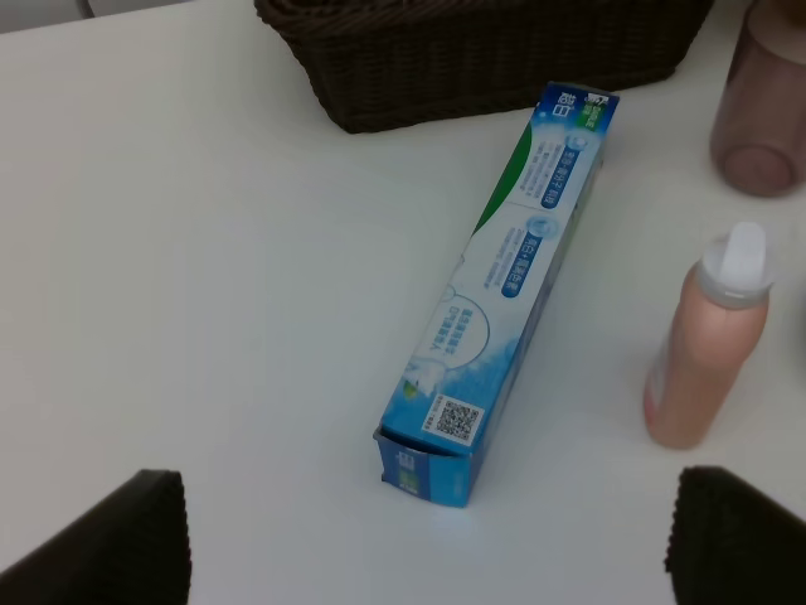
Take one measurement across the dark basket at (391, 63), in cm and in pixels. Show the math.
Actual size ≈ 23.8 cm
Opposite edges: (304, 66), (675, 66)
Size in pixels = 675 - 304 = 371 px
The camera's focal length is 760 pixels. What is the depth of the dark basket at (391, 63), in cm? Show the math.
Distance from the camera = focal length * actual size / size in pixels = 760 * 23.8 / 371 = 48.8 cm
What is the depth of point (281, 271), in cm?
43.7
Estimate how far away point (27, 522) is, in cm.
35.8
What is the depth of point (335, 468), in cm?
36.7
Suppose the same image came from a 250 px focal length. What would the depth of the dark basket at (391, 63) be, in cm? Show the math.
Distance from the camera = focal length * actual size / size in pixels = 250 * 23.8 / 371 = 16.0 cm
